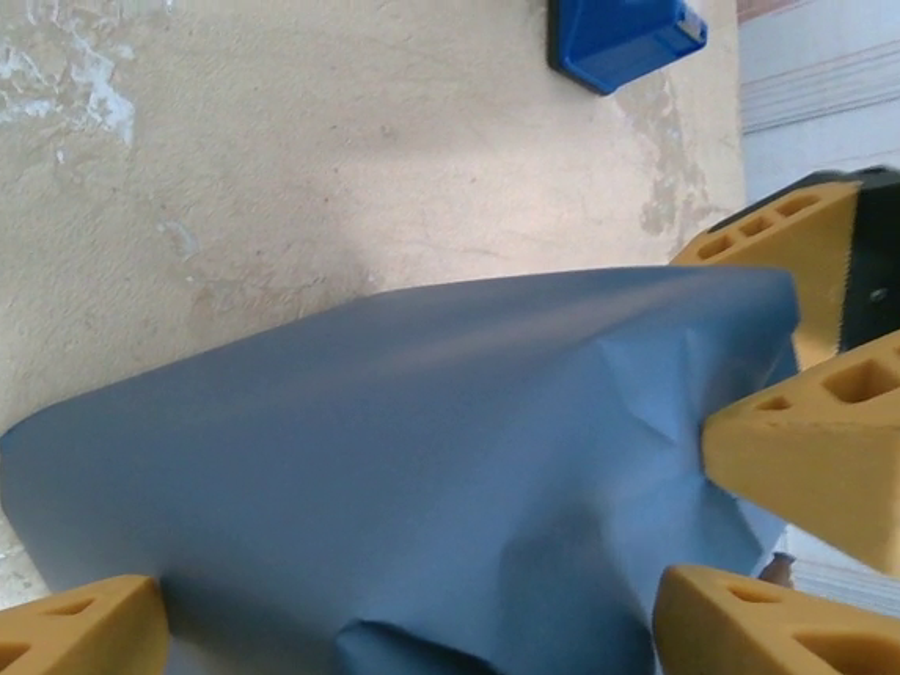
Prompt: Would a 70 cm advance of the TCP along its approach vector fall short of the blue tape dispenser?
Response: No

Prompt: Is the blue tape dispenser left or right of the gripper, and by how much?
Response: Right 11.4 cm

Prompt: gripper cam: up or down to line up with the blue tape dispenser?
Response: Up

